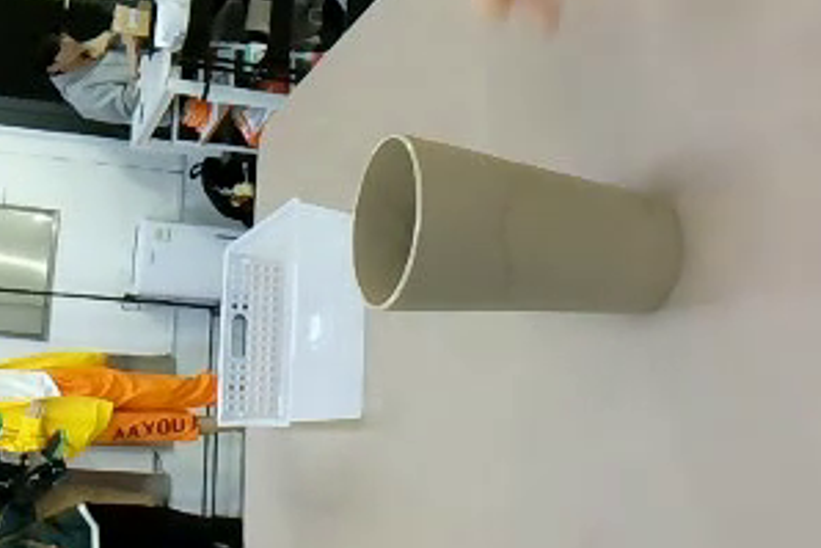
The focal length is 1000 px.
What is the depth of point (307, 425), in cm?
106.0
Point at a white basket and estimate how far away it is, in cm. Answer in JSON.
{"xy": [293, 307], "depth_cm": 107.5}
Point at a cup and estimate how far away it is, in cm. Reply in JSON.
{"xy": [458, 229], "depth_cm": 45.2}
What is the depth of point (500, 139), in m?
0.711
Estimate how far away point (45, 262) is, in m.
4.430
